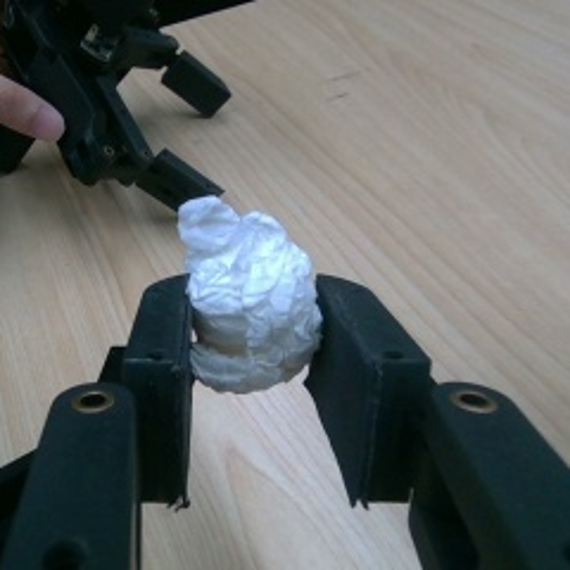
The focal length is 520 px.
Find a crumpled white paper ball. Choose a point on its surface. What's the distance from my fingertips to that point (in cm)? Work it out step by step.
Where the fingertips would meet: pixel (251, 314), depth ≈ 11.2 cm
Crumpled white paper ball: pixel (248, 309), depth ≈ 8.6 cm
Ahead = object depth - fingertip depth = 8.6 - 11.2 = -2.6 cm
Right of the fingertips ≈ -0.3 cm
Down from the fingertips ≈ -0.2 cm
Straight-line distance = √(ahead² + right² + down²) = √((-2.6)² + (-0.3)² + (-0.2)²) = 2.6 cm
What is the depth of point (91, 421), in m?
0.064
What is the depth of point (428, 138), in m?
0.299
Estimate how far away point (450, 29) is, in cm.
37.9
